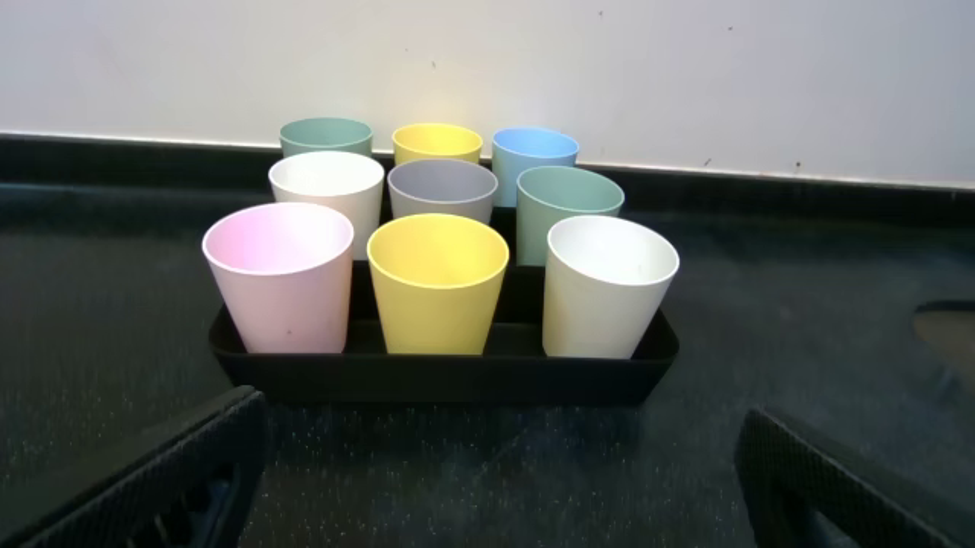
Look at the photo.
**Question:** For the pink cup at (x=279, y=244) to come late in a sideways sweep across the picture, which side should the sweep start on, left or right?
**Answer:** right

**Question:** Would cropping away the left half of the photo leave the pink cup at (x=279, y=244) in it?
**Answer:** no

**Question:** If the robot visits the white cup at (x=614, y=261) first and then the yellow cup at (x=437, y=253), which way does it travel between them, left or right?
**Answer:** left

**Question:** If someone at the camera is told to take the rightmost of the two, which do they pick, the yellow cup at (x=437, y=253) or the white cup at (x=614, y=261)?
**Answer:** the white cup

